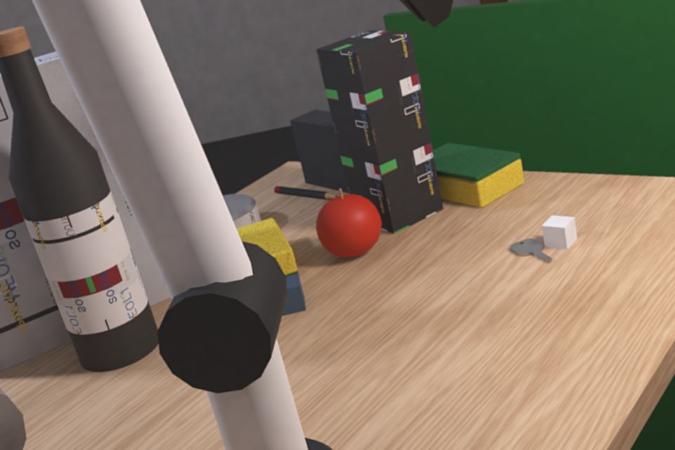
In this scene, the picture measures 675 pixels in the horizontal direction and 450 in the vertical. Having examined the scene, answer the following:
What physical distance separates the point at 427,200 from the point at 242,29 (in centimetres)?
313.8

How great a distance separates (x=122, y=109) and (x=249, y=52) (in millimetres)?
3608

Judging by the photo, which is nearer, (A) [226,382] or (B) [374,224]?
(A) [226,382]

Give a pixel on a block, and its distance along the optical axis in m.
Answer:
(559,232), 0.799 m

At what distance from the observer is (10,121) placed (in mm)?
775

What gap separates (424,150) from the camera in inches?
36.06

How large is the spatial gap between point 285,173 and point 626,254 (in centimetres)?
53.5

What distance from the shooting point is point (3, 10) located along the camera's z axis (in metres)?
3.90

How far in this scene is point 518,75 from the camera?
129.4 cm

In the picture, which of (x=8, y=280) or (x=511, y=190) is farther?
(x=511, y=190)

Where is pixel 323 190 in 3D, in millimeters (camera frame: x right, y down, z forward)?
(-18, -43, 1086)

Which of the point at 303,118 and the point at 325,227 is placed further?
the point at 303,118

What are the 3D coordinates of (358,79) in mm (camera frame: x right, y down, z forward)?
(20, -143, 857)

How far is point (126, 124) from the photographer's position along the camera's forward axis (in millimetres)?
428

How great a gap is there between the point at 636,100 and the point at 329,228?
0.57m

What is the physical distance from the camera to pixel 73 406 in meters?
0.74

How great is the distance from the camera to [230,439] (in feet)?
1.66

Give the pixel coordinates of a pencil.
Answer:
[304, 193]

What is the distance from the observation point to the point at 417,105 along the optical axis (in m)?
0.90
